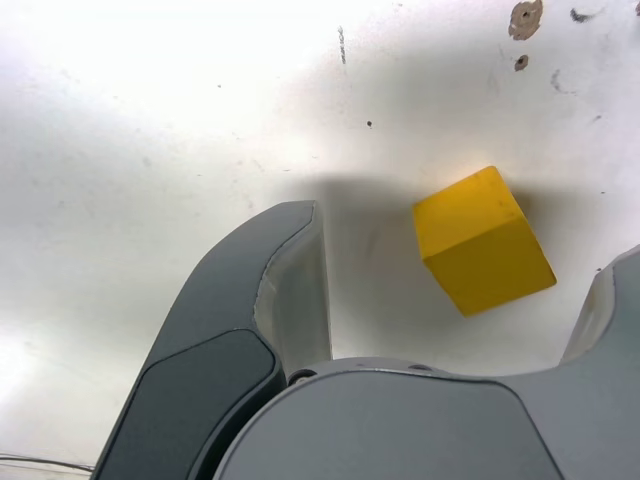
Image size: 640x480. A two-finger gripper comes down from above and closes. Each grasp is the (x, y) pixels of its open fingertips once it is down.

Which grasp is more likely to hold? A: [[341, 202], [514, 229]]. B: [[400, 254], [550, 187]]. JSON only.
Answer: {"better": "B", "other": "finger_hits_object"}

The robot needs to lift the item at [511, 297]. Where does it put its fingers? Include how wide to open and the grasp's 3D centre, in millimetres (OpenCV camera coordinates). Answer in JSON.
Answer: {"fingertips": [[412, 257], [546, 195]], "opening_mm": 62, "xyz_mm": [70, -5, 174]}

